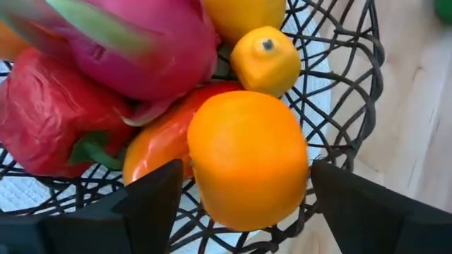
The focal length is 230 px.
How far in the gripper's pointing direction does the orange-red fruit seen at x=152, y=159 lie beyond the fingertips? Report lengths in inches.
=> 1.7 in
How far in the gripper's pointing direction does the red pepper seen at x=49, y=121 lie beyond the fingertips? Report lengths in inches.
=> 1.1 in
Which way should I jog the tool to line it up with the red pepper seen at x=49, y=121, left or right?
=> left
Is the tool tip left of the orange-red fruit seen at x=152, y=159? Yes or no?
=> no
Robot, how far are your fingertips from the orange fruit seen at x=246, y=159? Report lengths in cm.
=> 1.0 cm
